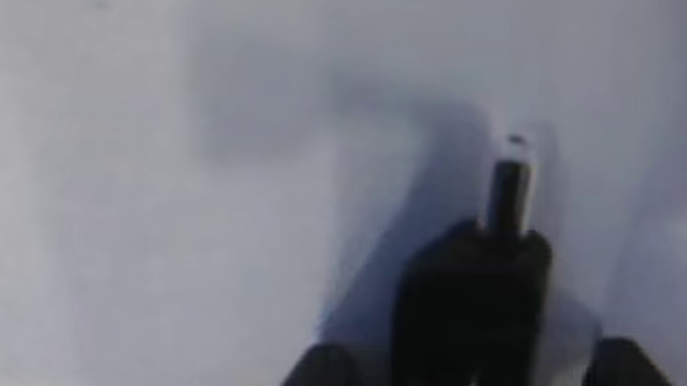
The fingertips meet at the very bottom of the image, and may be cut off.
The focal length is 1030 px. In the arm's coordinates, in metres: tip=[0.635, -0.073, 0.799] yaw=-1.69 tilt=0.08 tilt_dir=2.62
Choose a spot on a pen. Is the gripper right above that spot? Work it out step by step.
Pen: pixel (468, 302)
Where the gripper would land: (461, 373)
Offset right in the picture ≈ 0.001 m
Offset up in the picture ≈ 0.015 m
Picture right, in the arm's axes = (cos(yaw), sin(yaw)) = (cos(-1.69), sin(-1.69)) = (-0.119, -0.993)
Picture up, in the arm's axes = (-sin(yaw), cos(yaw)) = (0.993, -0.119)
Move = offset right * picture right + offset up * picture up = 0.001 * (-0.119, -0.993) + 0.015 * (0.993, -0.119) = (0.015, -0.003) m
Goal = tip + move = (0.635, -0.073) + (0.015, -0.003) = (0.650, -0.076) m
Length of the move = sqrt(0.015^2 + (-0.003)^2) = 0.015 m
Lined up (within 0.02 m)? 0.015 < 0.02, so yes
